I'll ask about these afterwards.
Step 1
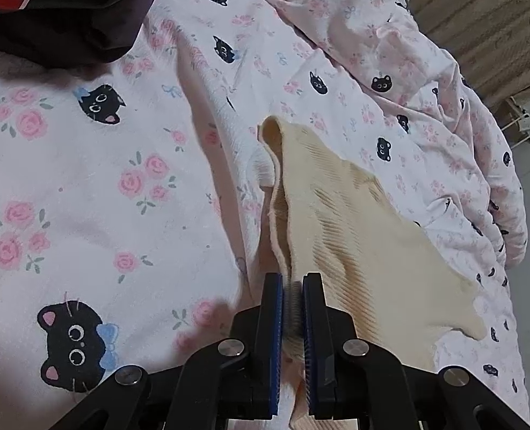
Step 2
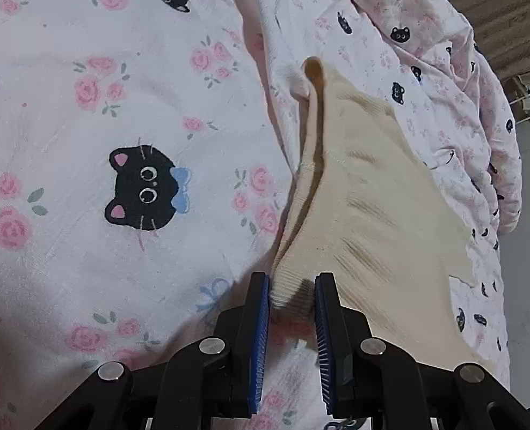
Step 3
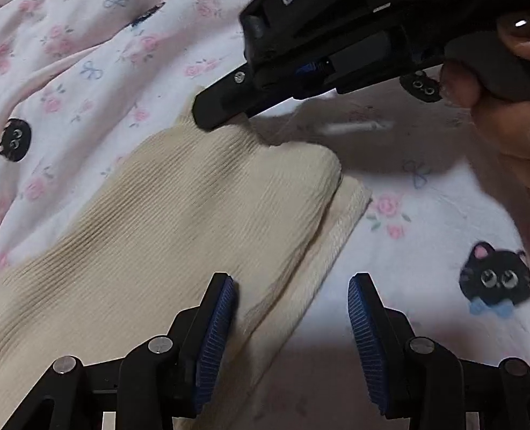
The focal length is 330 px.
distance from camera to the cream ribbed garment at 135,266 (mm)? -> About 137mm
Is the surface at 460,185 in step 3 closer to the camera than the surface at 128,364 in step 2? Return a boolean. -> False
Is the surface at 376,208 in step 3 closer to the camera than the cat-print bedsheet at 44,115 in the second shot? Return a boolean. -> False
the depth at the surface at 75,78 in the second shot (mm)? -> About 96mm
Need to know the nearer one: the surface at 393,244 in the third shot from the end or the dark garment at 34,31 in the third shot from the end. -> The dark garment at 34,31 in the third shot from the end
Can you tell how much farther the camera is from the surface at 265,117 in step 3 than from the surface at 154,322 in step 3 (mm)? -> About 54mm
